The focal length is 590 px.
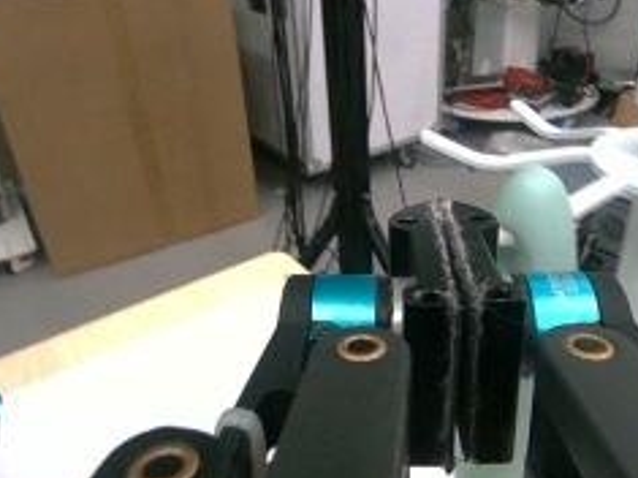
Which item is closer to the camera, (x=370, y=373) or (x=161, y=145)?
(x=370, y=373)

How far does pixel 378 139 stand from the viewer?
2568 mm

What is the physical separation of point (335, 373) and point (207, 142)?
82.96 inches

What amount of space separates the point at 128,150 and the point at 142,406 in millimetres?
1486

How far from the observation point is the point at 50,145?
74.03 inches

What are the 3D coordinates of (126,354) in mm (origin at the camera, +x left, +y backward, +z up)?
(225, -723, -136)

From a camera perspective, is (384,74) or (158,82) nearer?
(158,82)

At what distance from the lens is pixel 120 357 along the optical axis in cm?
71.8

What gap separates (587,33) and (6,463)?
3472 mm

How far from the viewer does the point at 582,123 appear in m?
2.948

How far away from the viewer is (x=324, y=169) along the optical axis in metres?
2.349

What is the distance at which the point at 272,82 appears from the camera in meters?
2.394

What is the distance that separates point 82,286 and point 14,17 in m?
0.831

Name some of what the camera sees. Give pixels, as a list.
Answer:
- whisk handle (541, 224)

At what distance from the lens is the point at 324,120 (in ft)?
7.241

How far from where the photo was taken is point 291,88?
1.528 meters

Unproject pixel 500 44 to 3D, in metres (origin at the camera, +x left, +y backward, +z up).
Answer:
(-0.946, -2.962, 1.007)

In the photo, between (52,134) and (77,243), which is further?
(77,243)
